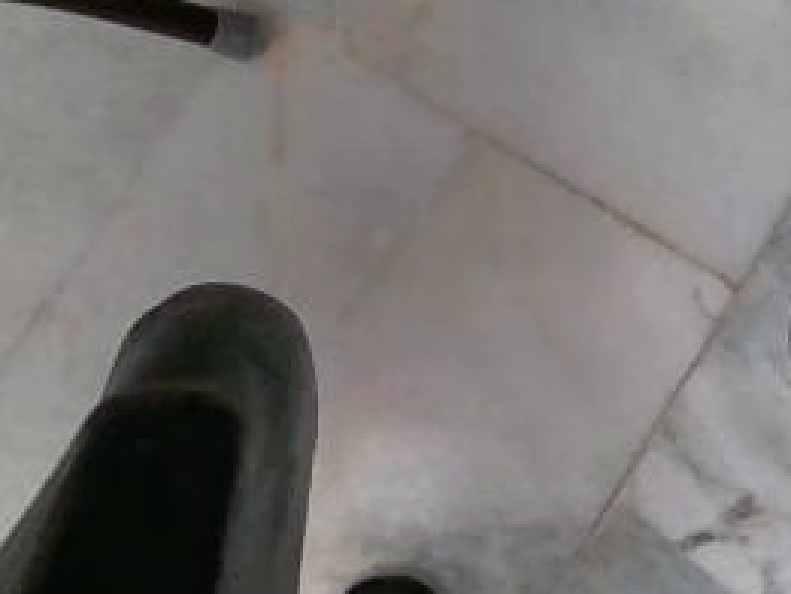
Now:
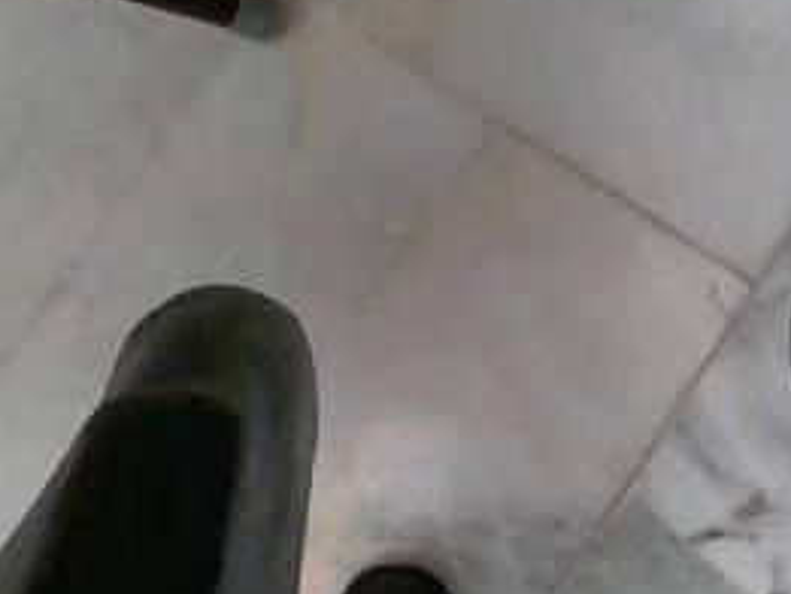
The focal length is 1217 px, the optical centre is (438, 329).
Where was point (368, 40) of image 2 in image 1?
[348, 56]
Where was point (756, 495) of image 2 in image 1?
[744, 498]
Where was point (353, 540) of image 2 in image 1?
[344, 553]
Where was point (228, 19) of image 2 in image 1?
[208, 38]
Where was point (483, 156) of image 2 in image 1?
[465, 167]
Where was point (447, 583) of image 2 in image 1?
[439, 593]
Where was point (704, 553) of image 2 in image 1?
[695, 556]
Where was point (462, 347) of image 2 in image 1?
[448, 357]
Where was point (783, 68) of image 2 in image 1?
[760, 73]
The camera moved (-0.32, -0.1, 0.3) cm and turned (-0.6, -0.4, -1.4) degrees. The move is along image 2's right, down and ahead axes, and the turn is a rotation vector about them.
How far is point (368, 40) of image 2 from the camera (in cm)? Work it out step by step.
Match in image 1: (348, 56)
Lens distortion: small
With the camera's turn undone = (348, 56) rotated by (0.6, 0.4, 1.4) degrees = (363, 41)
Shift in x = 363 - 368 = -5 px, too small to triangulate
Depth by eye: about 68.1 cm
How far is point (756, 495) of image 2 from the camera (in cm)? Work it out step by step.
Match in image 1: (744, 498)
Lens distortion: small
With the camera's turn undone = (744, 498) rotated by (0.6, 0.4, 1.4) degrees = (749, 493)
Shift in x = 749 - 756 = -7 px, too small to triangulate
Depth by eye: about 64.4 cm
